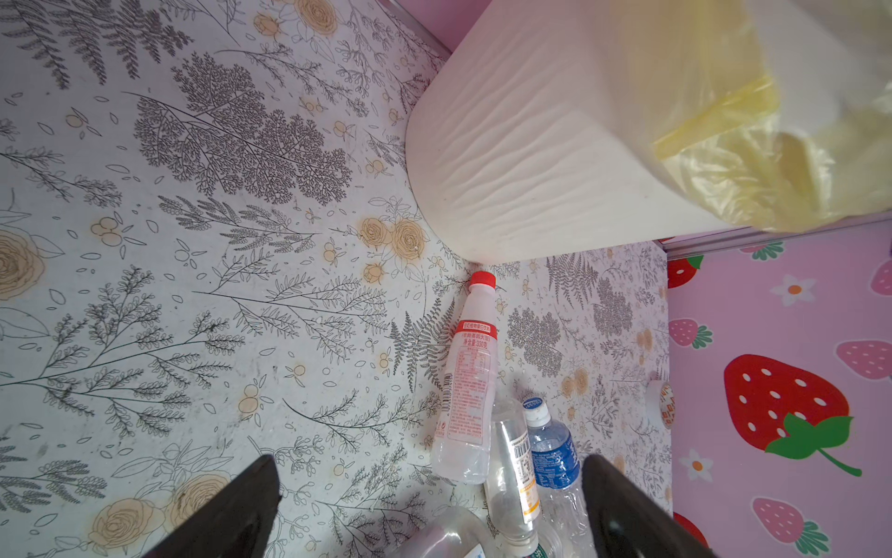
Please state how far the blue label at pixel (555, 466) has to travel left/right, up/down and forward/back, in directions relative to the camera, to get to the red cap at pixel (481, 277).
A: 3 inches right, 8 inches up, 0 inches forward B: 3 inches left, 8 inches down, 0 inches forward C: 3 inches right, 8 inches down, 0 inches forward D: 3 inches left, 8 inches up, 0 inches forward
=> D
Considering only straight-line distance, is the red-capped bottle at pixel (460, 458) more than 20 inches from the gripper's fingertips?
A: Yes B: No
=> B
